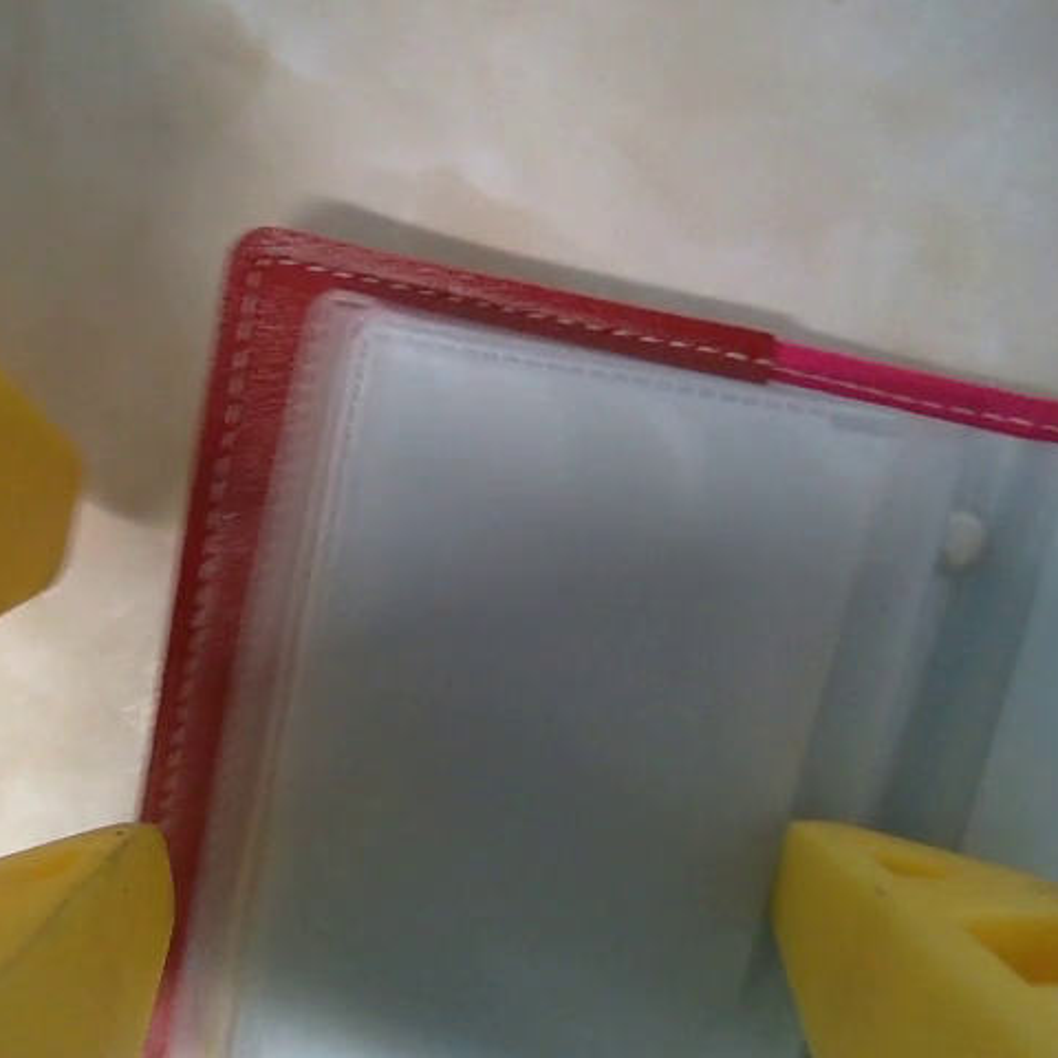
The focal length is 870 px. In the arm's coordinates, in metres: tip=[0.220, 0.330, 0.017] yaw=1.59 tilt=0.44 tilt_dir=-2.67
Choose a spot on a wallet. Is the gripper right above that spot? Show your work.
Wallet: pixel (574, 594)
Where the gripper would land: (484, 845)
Gap right in the picture ≈ 0.010 m
Gap up in the picture ≈ 0.029 m
Picture right, in the arm's axes = (cos(yaw), sin(yaw)) = (cos(1.59), sin(1.59)) = (-0.019, 1.000)
Picture up, in the arm's axes = (-sin(yaw), cos(yaw)) = (-1.000, -0.019)
Move = gap right × picture right + gap up × picture up = 0.010 × (-0.019, 1.000) + 0.029 × (-1.000, -0.019) = (-0.029, 0.009) m
Target = tip + move = (0.220, 0.330) + (-0.029, 0.009) = (0.191, 0.339) m
Distance to move = √((-0.029)² + 0.009²) = 0.030 m
Lined up (within 0.02 m)? 0.030 ≥ 0.02, so no
